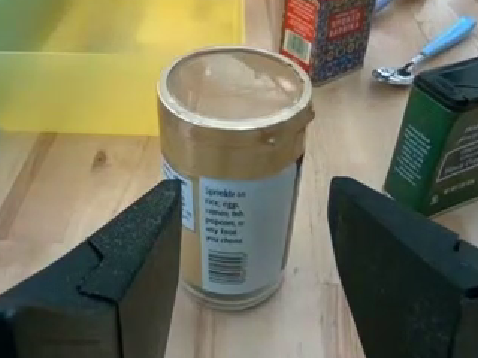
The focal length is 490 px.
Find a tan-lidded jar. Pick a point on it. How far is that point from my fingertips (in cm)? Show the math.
Where the fingertips would meet: at (257, 198), depth ≈ 11.0 cm
Tan-lidded jar: at (233, 176), depth ≈ 17.4 cm
Forward = object depth - fingertip depth = 17.4 - 11.0 = 6.4 cm
Right of the fingertips ≈ -0.2 cm
Down from the fingertips ≈ 0.3 cm
Distance = √(forward² + right² + down²) = √(6.4² + (-0.2)² + 0.3²) = 6.4 cm
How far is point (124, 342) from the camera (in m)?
0.06
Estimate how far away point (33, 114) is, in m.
0.32
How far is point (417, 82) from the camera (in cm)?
24.1
